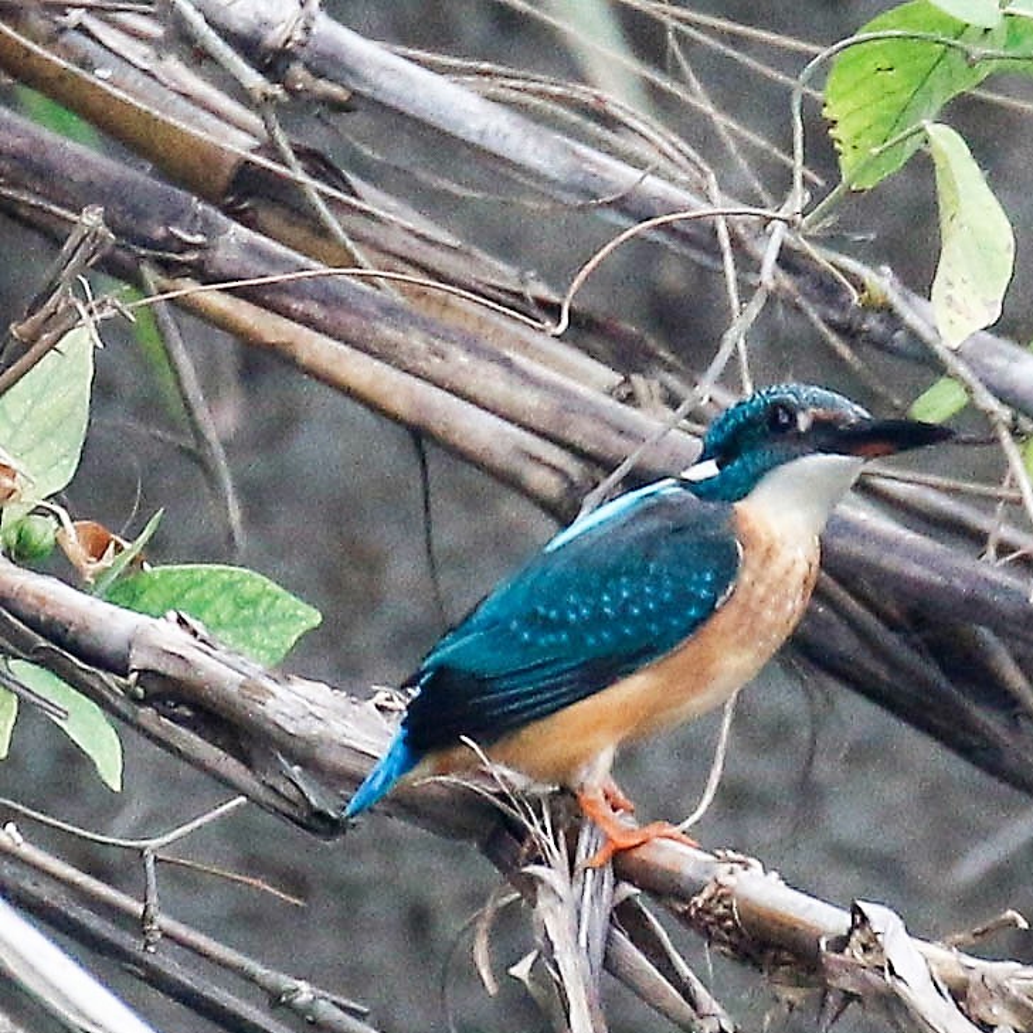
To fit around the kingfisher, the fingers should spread 4.7 centimeters.
